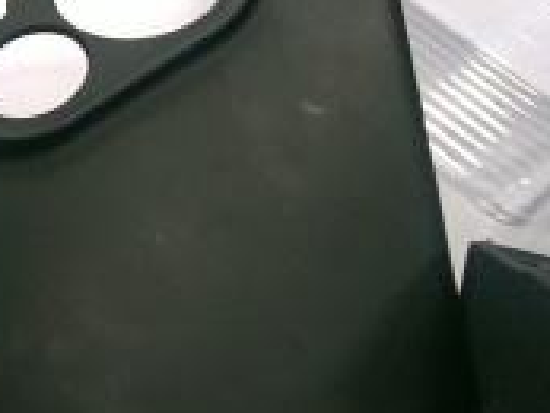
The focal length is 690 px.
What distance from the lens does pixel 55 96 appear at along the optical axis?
241 mm

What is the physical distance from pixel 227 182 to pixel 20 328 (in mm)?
35

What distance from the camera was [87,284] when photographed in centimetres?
9.2

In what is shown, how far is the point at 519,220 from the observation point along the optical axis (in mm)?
276

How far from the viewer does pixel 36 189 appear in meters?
0.097

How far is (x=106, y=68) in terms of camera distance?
10.4cm

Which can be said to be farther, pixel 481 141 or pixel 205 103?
pixel 481 141

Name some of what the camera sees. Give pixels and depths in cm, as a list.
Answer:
- black phone case [192, 287]: 9.3 cm

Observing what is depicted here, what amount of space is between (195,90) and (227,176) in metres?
0.015

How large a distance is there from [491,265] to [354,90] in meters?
0.033

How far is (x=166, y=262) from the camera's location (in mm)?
94

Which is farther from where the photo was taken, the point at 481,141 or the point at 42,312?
the point at 481,141

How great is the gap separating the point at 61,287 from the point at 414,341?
0.047m

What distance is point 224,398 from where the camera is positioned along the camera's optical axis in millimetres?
88

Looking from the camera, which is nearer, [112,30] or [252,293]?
[252,293]

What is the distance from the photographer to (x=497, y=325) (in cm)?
8.8

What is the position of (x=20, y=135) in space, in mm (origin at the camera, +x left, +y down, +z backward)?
(37, -11, -97)

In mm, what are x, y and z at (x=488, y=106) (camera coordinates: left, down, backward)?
(-85, -40, -318)
